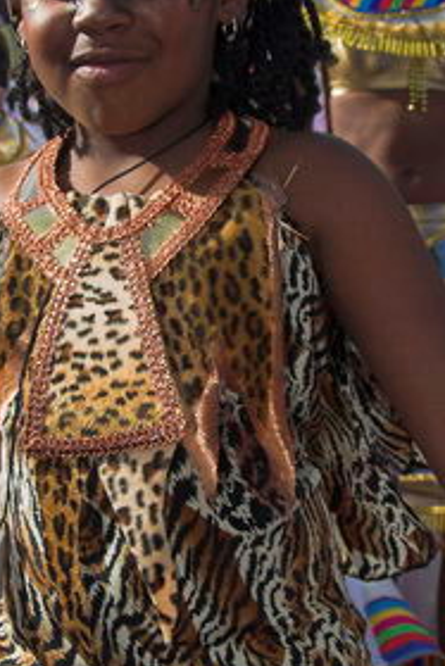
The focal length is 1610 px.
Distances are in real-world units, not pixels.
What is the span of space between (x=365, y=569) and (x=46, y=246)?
515 mm

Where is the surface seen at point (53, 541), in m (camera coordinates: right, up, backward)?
(-0.18, -0.22, -1.70)

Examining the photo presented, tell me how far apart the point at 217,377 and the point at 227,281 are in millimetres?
103

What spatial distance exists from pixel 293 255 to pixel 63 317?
0.26 meters

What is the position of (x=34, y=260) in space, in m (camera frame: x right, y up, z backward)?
(-0.21, 0.08, -1.79)

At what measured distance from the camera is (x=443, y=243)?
194 inches

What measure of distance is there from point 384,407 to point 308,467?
11cm

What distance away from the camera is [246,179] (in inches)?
67.9

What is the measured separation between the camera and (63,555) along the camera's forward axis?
169cm

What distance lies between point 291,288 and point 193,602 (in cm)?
34

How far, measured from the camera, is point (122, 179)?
5.93 ft

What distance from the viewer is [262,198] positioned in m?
1.70

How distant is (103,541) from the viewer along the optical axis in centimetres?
167

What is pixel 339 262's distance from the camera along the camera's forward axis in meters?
1.70

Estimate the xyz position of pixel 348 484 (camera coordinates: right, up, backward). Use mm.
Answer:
(141, -169, -1794)

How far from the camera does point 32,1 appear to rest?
1.78 metres

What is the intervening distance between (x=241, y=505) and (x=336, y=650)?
20 cm

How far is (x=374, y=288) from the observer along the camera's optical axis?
1.68m
